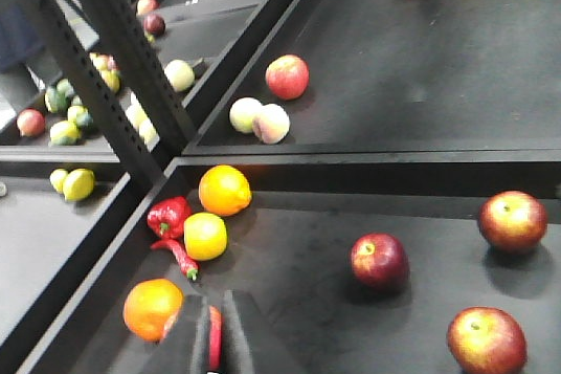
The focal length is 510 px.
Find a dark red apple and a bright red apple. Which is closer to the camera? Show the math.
Dark red apple: at (379, 260), depth ≈ 67.8 cm
Bright red apple: at (286, 74), depth ≈ 115.2 cm
Compare the depths: 67.8 < 115.2
Closer: dark red apple
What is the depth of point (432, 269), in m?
0.72
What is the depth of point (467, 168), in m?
0.76
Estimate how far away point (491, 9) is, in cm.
113.0
